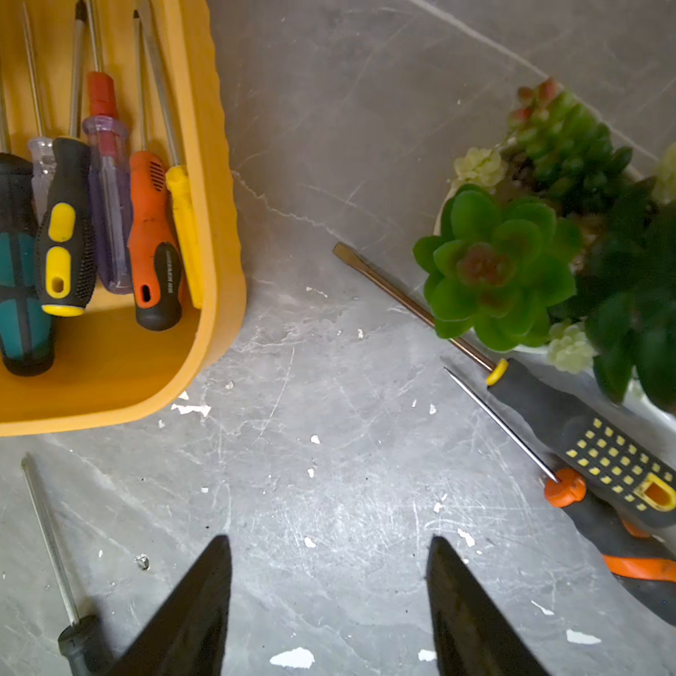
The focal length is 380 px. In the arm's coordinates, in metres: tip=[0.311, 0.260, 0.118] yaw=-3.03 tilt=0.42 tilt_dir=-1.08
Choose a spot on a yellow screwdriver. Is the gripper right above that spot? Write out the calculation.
Yellow screwdriver: pixel (177, 179)
Going straight down, the gripper lands at: (350, 420)
Gap right in the image ≈ -0.092 m
Gap up in the image ≈ 0.120 m
Image right, in the arm's axes = (cos(yaw), sin(yaw)) = (cos(-3.03), sin(-3.03)) = (-0.994, -0.111)
Image up, in the arm's axes = (-sin(yaw), cos(yaw)) = (0.111, -0.994)
Move = gap right · image right + gap up · image up = -0.092 · (-0.994, -0.111) + 0.120 · (0.111, -0.994) = (0.105, -0.109) m
Target = tip + move = (0.311, 0.260) + (0.105, -0.109) = (0.416, 0.151) m
Distance to move = √(0.105² + (-0.109)²) = 0.151 m
Lined up (within 0.02 m)? 0.151 ≥ 0.02, so no
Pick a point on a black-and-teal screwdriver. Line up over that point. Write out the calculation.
Black-and-teal screwdriver: pixel (19, 322)
Going straight down, the gripper lands at: (350, 420)
Gap right in the image ≈ -0.177 m
Gap up in the image ≈ 0.049 m
Image right, in the arm's axes = (cos(yaw), sin(yaw)) = (cos(-3.03), sin(-3.03)) = (-0.994, -0.111)
Image up, in the arm's axes = (-sin(yaw), cos(yaw)) = (0.111, -0.994)
Move = gap right · image right + gap up · image up = -0.177 · (-0.994, -0.111) + 0.049 · (0.111, -0.994) = (0.181, -0.029) m
Target = tip + move = (0.311, 0.260) + (0.181, -0.029) = (0.492, 0.231) m
Distance to move = √(0.181² + (-0.029)²) = 0.183 m
Lined up before the move (within 0.02 m)? 0.183 ≥ 0.02, so no
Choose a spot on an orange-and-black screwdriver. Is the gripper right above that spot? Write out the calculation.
Orange-and-black screwdriver: pixel (646, 569)
Going straight down, the gripper lands at: (350, 420)
Gap right in the image ≈ 0.135 m
Gap up in the image ≈ -0.049 m
Image right, in the arm's axes = (cos(yaw), sin(yaw)) = (cos(-3.03), sin(-3.03)) = (-0.994, -0.111)
Image up, in the arm's axes = (-sin(yaw), cos(yaw)) = (0.111, -0.994)
Move = gap right · image right + gap up · image up = 0.135 · (-0.994, -0.111) + (-0.049) · (0.111, -0.994) = (-0.140, 0.034) m
Target = tip + move = (0.311, 0.260) + (-0.140, 0.034) = (0.171, 0.294) m
Distance to move = √((-0.140)² + 0.034²) = 0.144 m
Lined up (within 0.02 m)? 0.144 ≥ 0.02, so no
